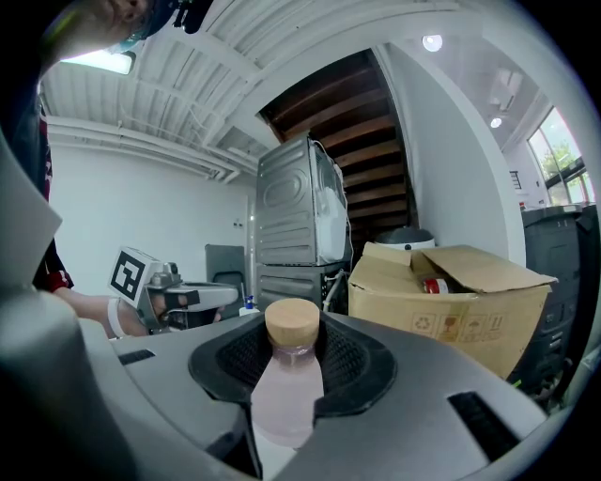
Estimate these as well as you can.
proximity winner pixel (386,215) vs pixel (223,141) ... Pixel (223,141).
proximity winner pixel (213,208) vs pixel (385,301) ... Pixel (385,301).
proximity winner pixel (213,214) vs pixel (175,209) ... Pixel (175,209).
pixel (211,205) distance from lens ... 1.99 m.
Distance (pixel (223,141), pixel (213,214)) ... 1.09 m.
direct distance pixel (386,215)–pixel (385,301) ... 2.02 m.
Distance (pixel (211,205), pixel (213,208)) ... 0.05 m.
